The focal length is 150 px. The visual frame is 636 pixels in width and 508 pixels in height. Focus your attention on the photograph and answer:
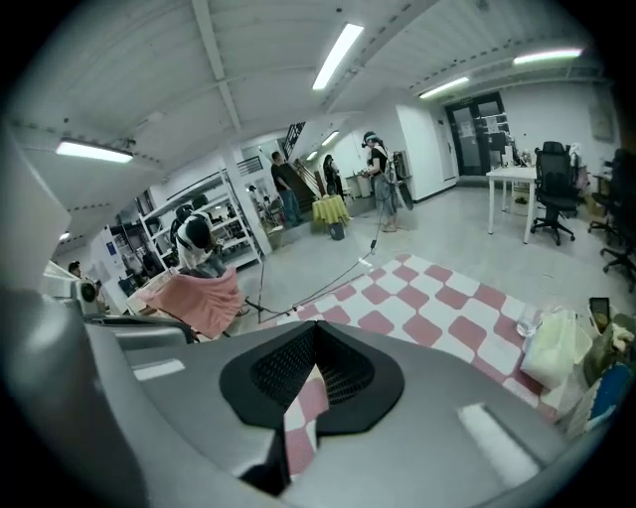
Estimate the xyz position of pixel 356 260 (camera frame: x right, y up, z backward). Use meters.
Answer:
(0.507, -0.160, -1.990)

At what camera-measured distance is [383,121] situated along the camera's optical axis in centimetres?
285.7

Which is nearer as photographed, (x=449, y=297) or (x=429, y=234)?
(x=449, y=297)

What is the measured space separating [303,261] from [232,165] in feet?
8.435

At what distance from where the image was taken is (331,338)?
88 millimetres

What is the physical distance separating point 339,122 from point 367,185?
7.608ft

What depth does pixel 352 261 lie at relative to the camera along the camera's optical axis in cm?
199.2

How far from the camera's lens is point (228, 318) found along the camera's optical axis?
3.460 ft

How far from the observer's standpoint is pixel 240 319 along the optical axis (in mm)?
1515

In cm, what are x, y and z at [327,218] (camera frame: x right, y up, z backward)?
(16.7, 58.2, -287.2)

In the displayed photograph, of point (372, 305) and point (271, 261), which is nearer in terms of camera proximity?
point (372, 305)

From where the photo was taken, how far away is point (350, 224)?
3366mm

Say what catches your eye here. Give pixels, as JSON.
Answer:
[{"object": "glass", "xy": [531, 320]}]

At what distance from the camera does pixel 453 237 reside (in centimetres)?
160.9

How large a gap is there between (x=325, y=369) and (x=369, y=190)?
15.523 feet

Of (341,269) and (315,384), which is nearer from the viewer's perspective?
(315,384)

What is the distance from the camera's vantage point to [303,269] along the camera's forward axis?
2.232 meters

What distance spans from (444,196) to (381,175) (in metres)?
2.463
